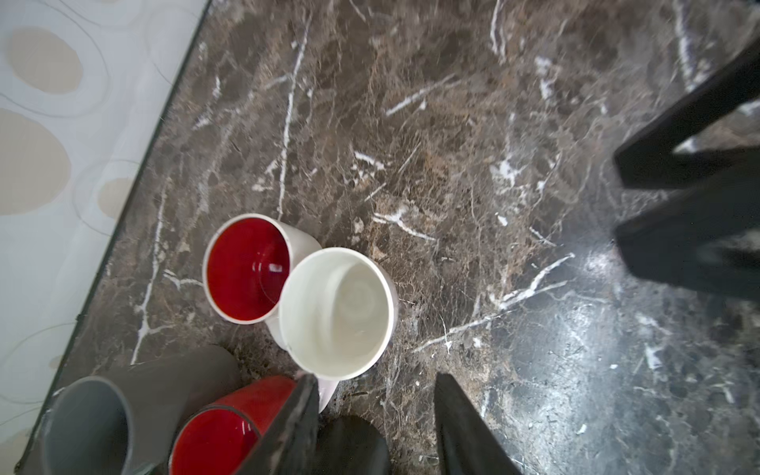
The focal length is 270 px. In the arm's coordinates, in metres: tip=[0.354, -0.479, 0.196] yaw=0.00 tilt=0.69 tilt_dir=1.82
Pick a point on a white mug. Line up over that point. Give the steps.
White mug: pixel (328, 353)
Spot straight below the gripper: (410, 329)
Offset right in the picture ~ -0.055 m
Offset up in the picture ~ -0.007 m
Picture right, in the arm's axes = (cos(yaw), sin(yaw)) = (cos(0.00), sin(0.00)) = (1.000, 0.000)
Picture up, in the arm's axes = (-sin(yaw), cos(yaw)) = (0.000, 1.000)
Move = offset right * picture right + offset up * picture up = -0.055 * (1.000, 0.000) + (-0.007) * (0.000, 1.000) = (-0.055, -0.007) m
New position = tip + move = (0.354, -0.479) + (-0.055, -0.007) = (0.299, -0.486) m
Distance to move = sqrt((-0.055)**2 + (-0.007)**2) = 0.055 m
Lined up before moving (within 0.02 m)? 0.055 >= 0.02, so no
